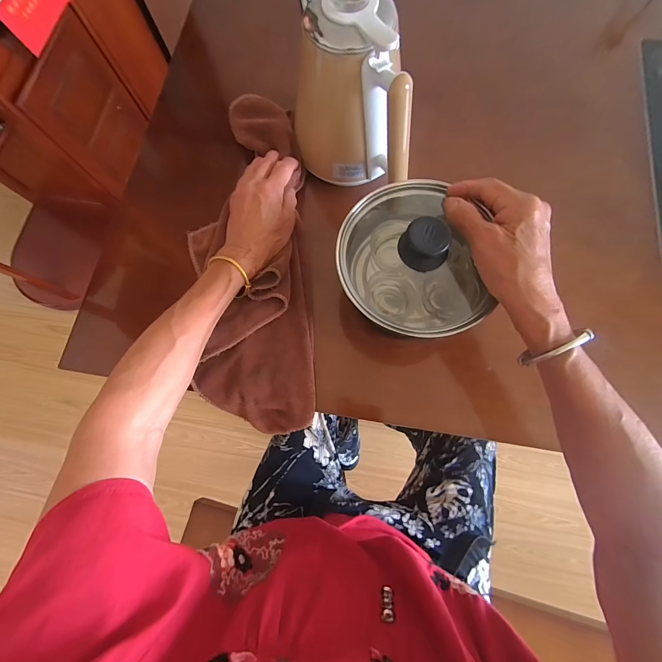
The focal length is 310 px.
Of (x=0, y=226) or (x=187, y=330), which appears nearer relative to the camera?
(x=187, y=330)

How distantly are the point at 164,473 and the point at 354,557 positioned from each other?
2.896 ft

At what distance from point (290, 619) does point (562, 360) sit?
284 mm

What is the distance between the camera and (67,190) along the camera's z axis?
1126 millimetres

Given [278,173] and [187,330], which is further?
[278,173]

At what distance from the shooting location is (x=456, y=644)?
0.715 ft

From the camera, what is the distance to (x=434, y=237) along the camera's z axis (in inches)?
10.60

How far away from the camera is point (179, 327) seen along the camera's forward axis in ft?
0.986

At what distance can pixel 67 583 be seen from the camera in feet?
0.566

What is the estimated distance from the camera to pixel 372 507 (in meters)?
0.477

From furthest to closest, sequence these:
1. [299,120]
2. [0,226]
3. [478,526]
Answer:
[0,226], [478,526], [299,120]

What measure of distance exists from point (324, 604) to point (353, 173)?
1.459ft

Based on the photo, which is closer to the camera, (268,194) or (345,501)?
(268,194)

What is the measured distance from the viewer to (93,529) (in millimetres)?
195

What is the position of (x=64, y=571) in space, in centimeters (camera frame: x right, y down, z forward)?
(-15.0, 13.6, 17.7)

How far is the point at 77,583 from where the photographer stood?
0.174 metres

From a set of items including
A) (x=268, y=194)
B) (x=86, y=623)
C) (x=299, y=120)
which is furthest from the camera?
(x=299, y=120)

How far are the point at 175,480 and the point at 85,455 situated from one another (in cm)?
89.1

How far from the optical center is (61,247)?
122.4 cm

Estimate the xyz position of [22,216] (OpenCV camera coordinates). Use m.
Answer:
(-1.188, -0.443, 1.207)

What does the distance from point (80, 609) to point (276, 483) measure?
354mm

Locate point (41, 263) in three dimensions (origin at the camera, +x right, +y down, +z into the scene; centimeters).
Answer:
(-112.2, -26.3, 121.2)

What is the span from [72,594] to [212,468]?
904 mm
